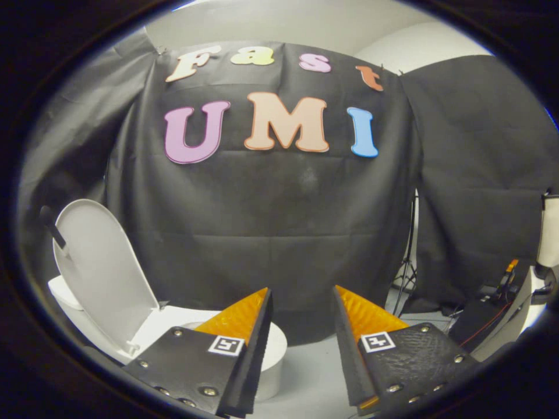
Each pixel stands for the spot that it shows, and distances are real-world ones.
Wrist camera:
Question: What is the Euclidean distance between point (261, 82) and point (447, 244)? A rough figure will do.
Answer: 135 cm

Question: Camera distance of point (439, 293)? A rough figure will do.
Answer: 66 cm

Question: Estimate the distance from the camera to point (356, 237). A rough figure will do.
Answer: 75 cm

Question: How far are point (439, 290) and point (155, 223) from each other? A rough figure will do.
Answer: 145 cm

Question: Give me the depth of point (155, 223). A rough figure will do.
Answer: 69 cm

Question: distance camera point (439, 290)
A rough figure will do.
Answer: 67 cm

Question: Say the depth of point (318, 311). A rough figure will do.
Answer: 74 cm

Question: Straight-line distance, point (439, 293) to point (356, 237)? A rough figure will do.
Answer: 67 cm

